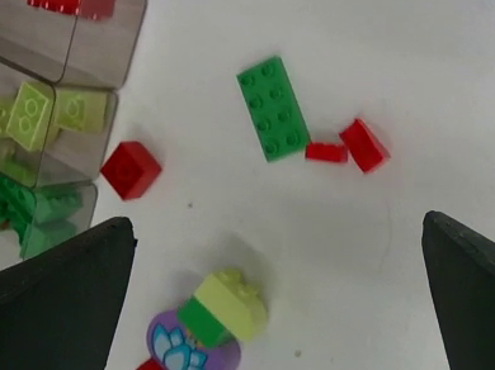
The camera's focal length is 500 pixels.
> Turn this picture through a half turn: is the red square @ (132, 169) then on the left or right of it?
Right.
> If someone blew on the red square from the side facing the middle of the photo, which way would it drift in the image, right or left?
Left.
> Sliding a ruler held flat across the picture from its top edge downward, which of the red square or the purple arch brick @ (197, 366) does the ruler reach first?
The red square.
